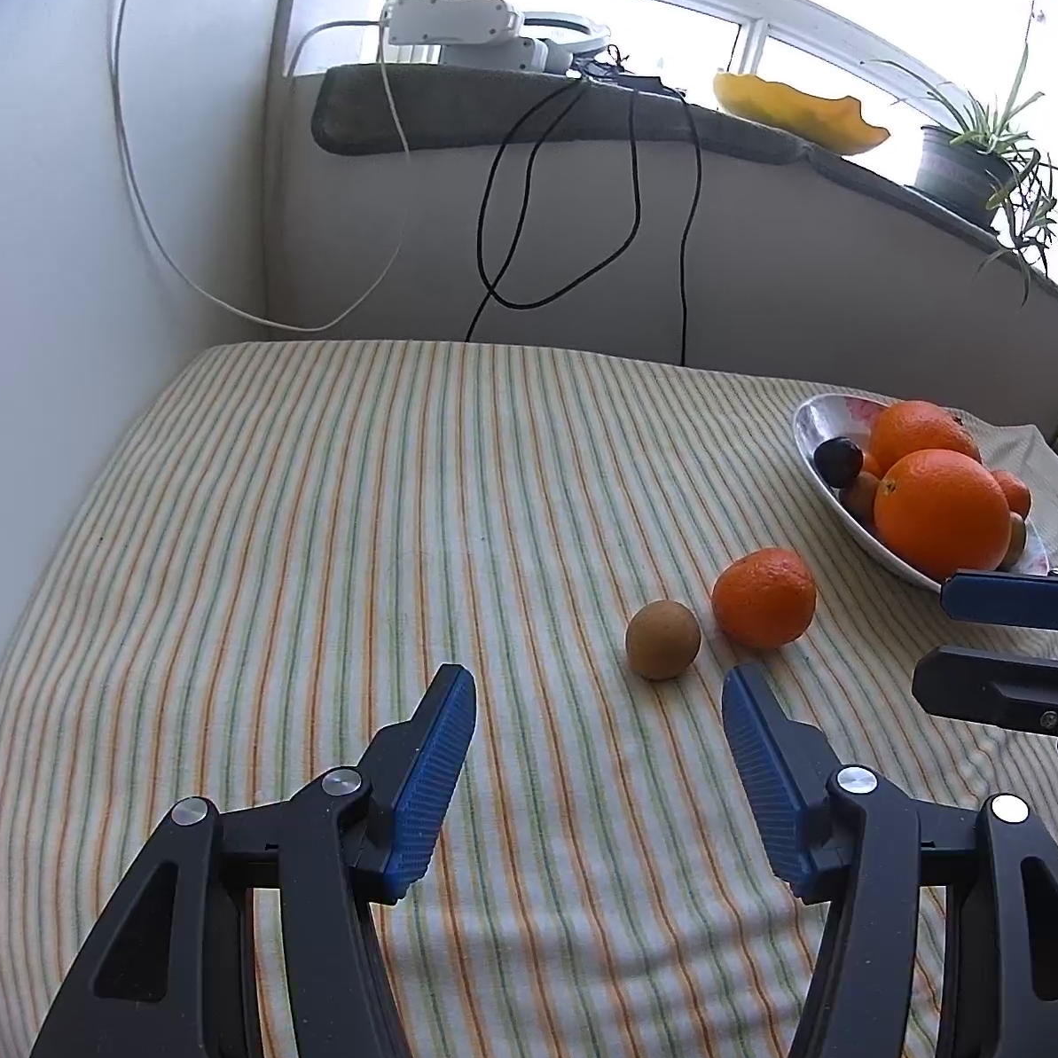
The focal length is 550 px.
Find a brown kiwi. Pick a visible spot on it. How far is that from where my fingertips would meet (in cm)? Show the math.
Where the fingertips would meet: pixel (597, 677), depth: about 13.1 cm
Brown kiwi: pixel (662, 626), depth: about 17.4 cm
Ahead = object depth - fingertip depth = 17.4 - 13.1 = 4.3 cm
Right of the fingertips: about 2.1 cm
Down from the fingertips: about -0.5 cm
Straight-line distance = sqrt(ahead^2 + right^2 + down^2) = sqrt(4.3^2 + 2.1^2 + (-0.5)^2) = 4.8 cm
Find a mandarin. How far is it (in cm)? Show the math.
Location: (764, 598)
Edge pixels: (717, 624), (813, 577)
Size in the image = sqrt((813 - 717)^2 + (624 - 577)^2) = 107 px
Actual size: about 3.8 cm
Depth = focal length * actual size / size in the image = 550 * 3.8 / 107 = 19.5 cm
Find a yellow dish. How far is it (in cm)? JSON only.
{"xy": [797, 110], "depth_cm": 36.8}
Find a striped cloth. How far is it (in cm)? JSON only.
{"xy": [343, 523], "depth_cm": 20.1}
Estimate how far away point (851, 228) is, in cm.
44.2
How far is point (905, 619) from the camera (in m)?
0.224
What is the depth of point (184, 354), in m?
0.262
